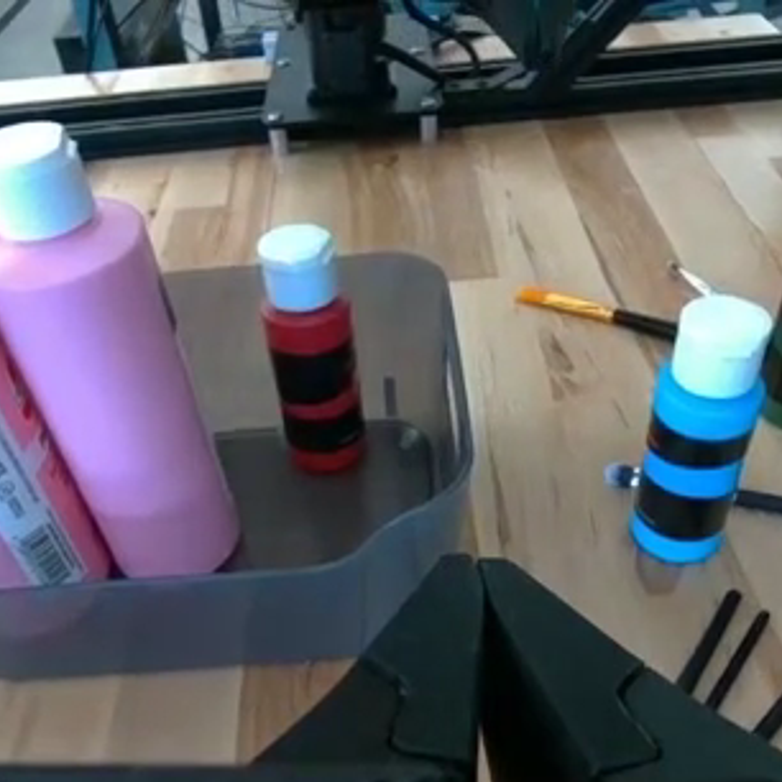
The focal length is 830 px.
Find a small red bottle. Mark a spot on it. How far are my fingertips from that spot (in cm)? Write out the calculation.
Where the fingertips would meet: pixel (480, 611), depth ≈ 11.0 cm
Small red bottle: pixel (305, 310), depth ≈ 29.6 cm
Forward = object depth - fingertip depth = 29.6 - 11.0 = 18.6 cm
Right of the fingertips ≈ -4.5 cm
Down from the fingertips ≈ -7.5 cm
Straight-line distance = sqrt(forward^2 + right^2 + down^2) = sqrt(18.6^2 + (-4.5)^2 + (-7.5)^2) = 20.6 cm
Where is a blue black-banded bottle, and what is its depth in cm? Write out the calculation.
Location: (709, 387)
Edges: (652, 421), (750, 439)
Span in the image = sqrt((750 - 652)^2 + (439 - 421)^2) = 100 px
Physical span ≈ 3.1 cm
Distance = focal length * physical span / span in the image = 830 * 3.1 / 100 = 25.7 cm
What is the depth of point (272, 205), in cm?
53.1
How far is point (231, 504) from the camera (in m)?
0.320
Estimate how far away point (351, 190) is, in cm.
54.0
